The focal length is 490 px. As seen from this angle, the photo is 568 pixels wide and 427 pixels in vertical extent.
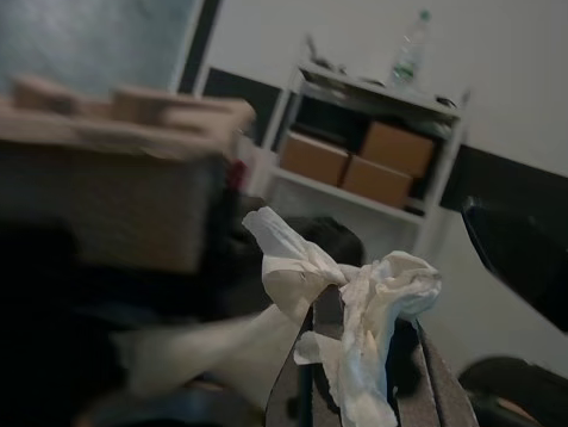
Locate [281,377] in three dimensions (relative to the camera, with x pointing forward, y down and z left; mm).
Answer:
(75, 26, 0)

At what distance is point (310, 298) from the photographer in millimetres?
103

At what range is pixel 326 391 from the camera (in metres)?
0.070

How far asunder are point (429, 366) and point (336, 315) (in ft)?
0.056

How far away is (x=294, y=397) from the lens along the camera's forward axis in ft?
0.228

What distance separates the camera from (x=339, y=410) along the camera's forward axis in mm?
67

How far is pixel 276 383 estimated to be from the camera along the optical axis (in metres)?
0.074

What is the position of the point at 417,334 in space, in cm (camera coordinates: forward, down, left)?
(7.9, 2.0, -2.2)

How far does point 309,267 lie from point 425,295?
0.028m

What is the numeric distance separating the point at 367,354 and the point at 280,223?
49 mm

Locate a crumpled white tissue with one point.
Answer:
[357, 308]

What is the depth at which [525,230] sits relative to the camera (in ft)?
0.603

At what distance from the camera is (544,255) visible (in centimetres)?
18.4

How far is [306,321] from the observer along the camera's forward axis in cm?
8.4
